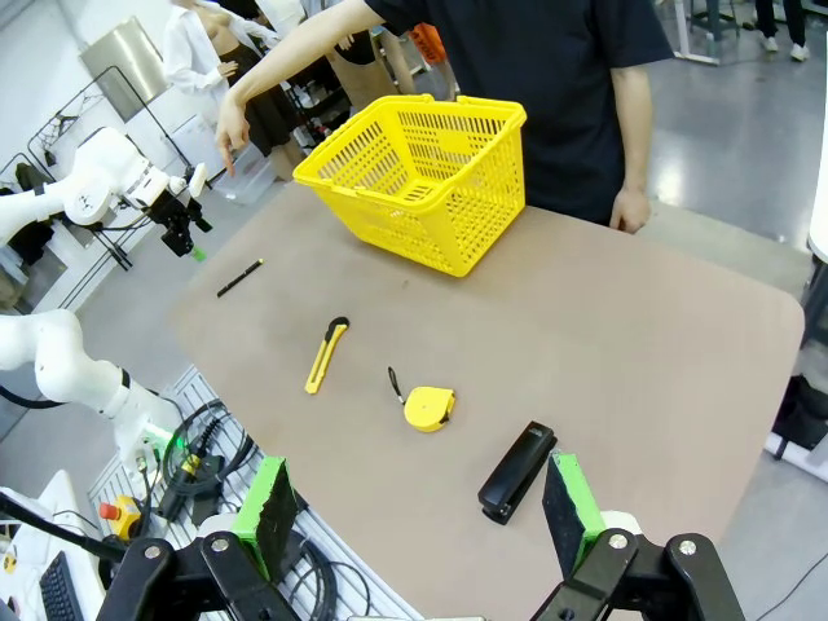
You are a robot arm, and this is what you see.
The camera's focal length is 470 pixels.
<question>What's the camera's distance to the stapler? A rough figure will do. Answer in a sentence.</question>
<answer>The image puts the stapler at a depth of 48 centimetres.</answer>
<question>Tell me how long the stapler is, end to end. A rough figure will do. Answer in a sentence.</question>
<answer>The longest measurement of the stapler is around 12 centimetres.</answer>
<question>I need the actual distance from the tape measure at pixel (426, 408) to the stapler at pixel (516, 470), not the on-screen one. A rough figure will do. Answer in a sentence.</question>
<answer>The 3D distance between the tape measure and the stapler comes to 16 centimetres.</answer>
